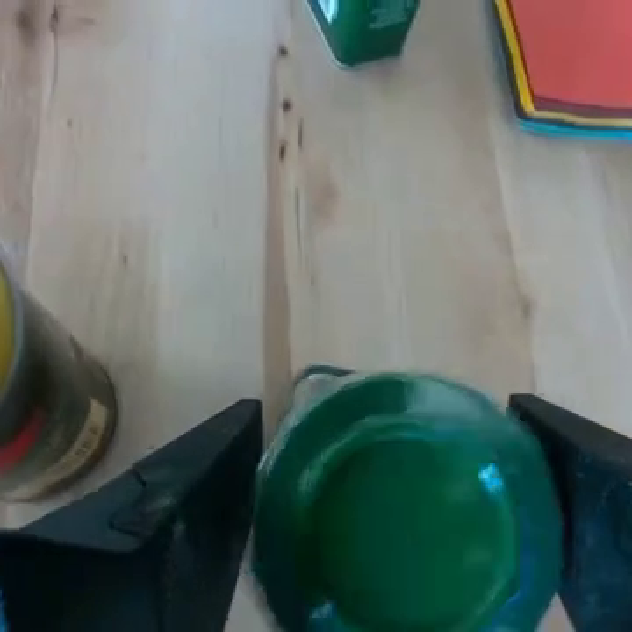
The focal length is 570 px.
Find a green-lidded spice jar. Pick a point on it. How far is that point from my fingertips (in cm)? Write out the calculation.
Where the fingertips would meet: pixel (379, 421), depth ≈ 11.0 cm
Green-lidded spice jar: pixel (406, 525), depth ≈ 7.3 cm
Forward = object depth - fingertip depth = 7.3 - 11.0 = -3.7 cm
Right of the fingertips ≈ 0.0 cm
Down from the fingertips ≈ 0.7 cm
Straight-line distance = √(forward² + right² + down²) = √((-3.7)² + 0.0² + 0.7²) = 3.8 cm
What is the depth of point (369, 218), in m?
0.220
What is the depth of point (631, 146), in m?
0.255
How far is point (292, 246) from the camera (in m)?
0.210
